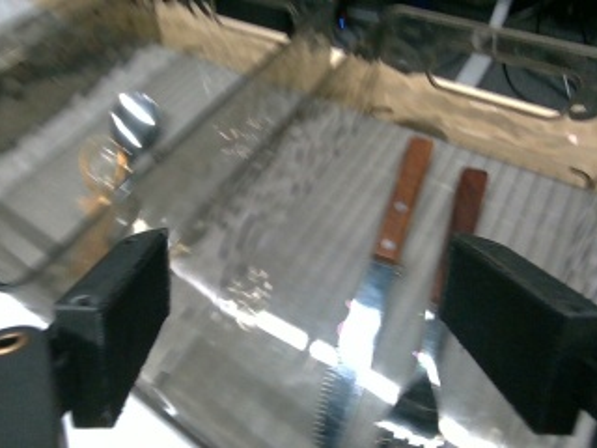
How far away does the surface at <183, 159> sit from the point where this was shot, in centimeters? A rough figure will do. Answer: 20 cm, roughly.
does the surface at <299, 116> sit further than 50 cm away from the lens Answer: no
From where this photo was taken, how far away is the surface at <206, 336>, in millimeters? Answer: Close to 210 mm.
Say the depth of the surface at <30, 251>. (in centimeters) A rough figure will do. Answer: Estimated at 24 cm.
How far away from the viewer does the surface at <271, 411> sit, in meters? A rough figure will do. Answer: About 0.19 m.
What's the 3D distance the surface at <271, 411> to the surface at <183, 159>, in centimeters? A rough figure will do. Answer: I'd say 13 cm.
